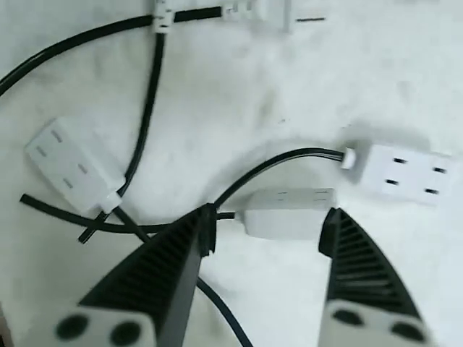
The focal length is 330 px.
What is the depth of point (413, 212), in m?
0.20
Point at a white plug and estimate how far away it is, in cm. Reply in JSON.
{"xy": [68, 153], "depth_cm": 18.9}
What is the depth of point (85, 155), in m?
0.19
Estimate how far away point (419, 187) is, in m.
0.17
